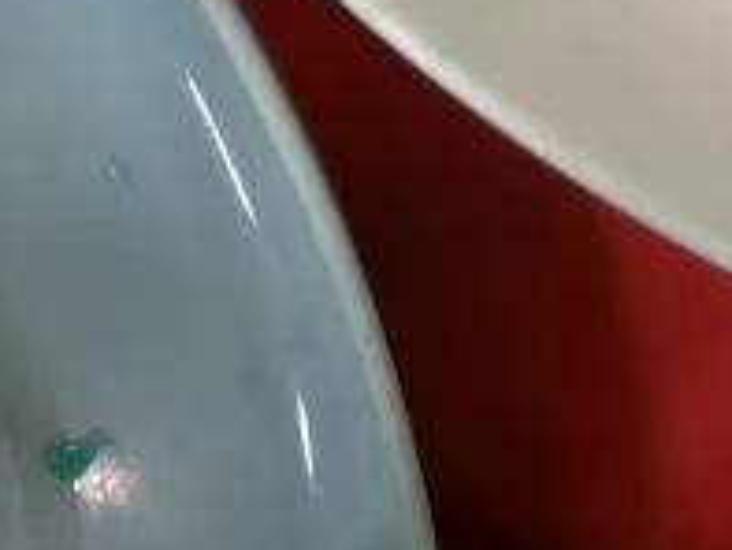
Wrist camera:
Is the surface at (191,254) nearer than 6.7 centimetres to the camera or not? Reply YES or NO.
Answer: NO
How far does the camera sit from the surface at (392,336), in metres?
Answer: I'd estimate 0.09 metres.
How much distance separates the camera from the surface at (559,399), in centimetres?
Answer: Its depth is about 9 centimetres.
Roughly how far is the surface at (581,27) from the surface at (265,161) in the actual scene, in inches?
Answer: The distance is about 1 inch.
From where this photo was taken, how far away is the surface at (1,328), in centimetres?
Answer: That's 10 centimetres.
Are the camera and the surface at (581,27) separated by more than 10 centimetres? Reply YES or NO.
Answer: NO
